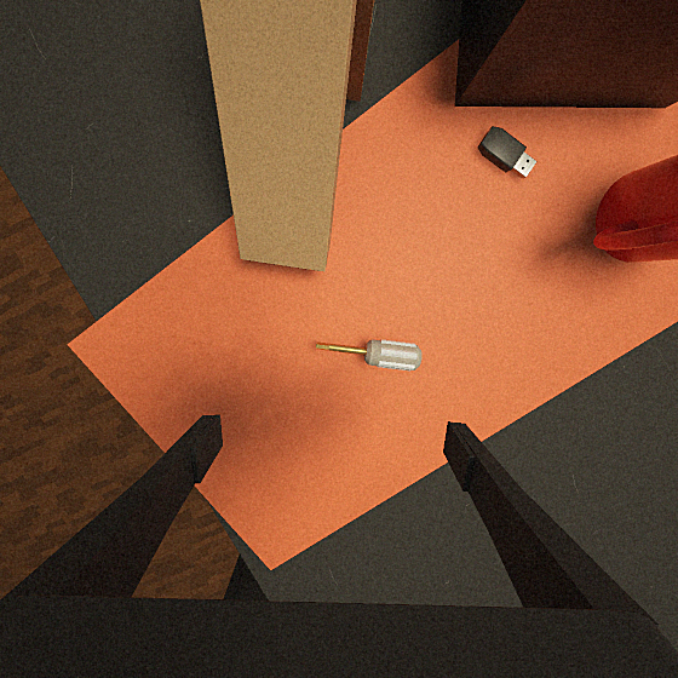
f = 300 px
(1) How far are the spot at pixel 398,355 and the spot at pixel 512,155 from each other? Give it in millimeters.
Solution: 158
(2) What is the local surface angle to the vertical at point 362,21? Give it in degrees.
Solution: 0
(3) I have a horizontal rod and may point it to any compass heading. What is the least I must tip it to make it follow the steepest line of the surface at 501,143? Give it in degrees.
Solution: 0
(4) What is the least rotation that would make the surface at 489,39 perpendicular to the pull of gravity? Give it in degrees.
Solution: 90
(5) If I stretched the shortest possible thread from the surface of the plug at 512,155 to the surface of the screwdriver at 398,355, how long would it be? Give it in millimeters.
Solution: 137
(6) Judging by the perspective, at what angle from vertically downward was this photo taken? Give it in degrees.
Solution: 11
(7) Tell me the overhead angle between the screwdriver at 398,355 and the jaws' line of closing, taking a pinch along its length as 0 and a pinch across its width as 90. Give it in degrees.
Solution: 5
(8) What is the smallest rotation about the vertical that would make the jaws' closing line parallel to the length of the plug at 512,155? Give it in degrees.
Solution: 30
